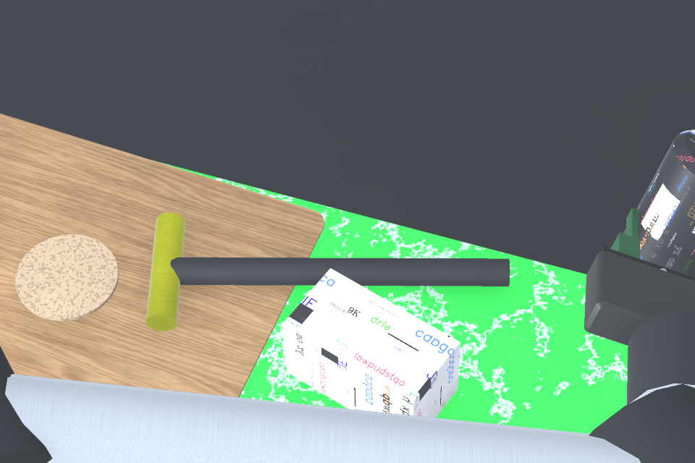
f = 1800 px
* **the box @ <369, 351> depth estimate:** 1.47 m
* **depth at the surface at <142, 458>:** 1.01 m
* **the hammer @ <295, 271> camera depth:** 1.58 m
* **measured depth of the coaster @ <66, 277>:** 1.61 m
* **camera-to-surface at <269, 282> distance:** 1.59 m
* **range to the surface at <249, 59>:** 2.09 m
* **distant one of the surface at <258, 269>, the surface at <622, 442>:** the surface at <258, 269>
